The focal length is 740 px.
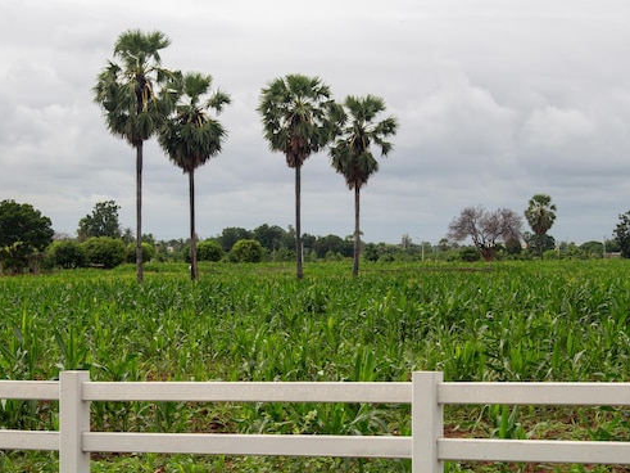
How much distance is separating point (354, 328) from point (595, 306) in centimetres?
576

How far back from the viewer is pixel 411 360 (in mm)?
9630

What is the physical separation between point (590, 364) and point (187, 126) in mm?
42374

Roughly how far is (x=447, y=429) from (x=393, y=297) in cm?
975

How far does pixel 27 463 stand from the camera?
779 centimetres

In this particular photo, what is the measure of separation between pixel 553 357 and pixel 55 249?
2833 inches

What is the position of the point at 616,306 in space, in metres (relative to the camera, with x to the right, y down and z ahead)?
(5.85, 1.36, 14.37)

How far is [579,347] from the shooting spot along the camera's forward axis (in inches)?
441

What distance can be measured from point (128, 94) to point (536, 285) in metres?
32.1

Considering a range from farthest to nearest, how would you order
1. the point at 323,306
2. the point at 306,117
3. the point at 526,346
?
1. the point at 306,117
2. the point at 323,306
3. the point at 526,346

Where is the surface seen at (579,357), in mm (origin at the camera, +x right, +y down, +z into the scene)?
(3485, 1598, 9776)

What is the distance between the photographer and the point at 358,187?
5511cm

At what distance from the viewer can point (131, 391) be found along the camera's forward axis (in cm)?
503

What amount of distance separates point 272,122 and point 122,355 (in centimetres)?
3949

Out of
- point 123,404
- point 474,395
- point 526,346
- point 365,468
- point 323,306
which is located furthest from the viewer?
point 323,306

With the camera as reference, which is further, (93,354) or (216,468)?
(93,354)

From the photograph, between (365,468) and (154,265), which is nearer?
(365,468)

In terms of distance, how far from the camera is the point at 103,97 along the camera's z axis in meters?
46.8

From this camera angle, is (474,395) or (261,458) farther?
(261,458)

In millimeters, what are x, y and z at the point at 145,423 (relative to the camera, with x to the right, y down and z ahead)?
(-1952, 2151, 8562)

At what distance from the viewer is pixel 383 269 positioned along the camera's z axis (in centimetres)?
6435

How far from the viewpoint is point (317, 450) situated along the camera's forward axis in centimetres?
478

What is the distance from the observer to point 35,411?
825 centimetres
